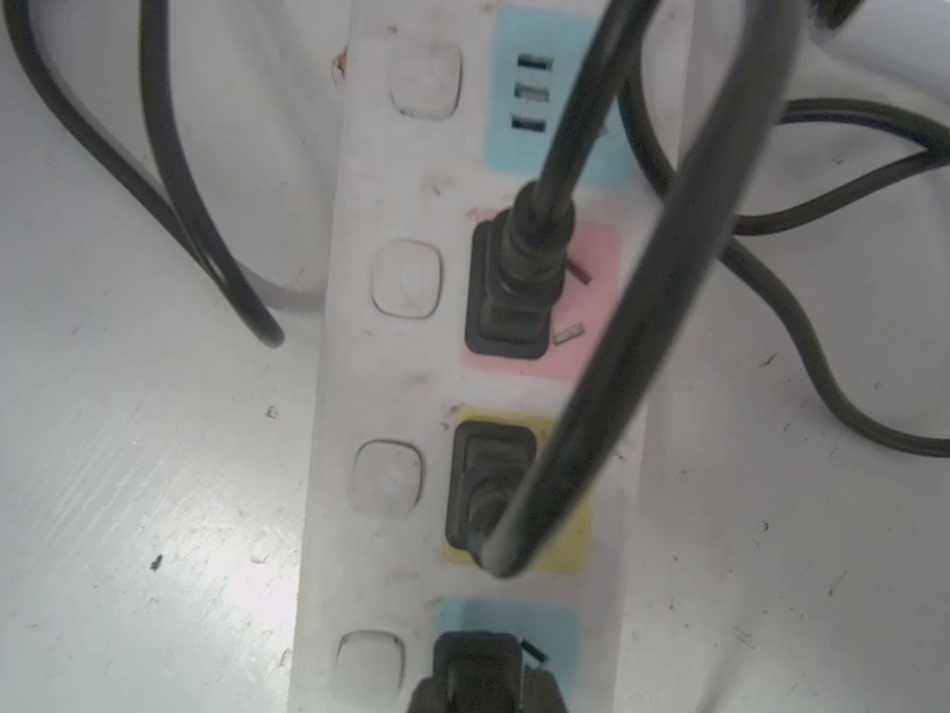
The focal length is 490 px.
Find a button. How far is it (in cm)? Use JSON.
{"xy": [426, 63], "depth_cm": 11.3}
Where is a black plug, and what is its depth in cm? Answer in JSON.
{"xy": [519, 247], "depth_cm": 8.6}
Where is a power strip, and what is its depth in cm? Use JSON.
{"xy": [470, 36], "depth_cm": 11.3}
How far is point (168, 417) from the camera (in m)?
0.142
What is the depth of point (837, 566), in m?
0.156
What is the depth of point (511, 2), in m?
0.113
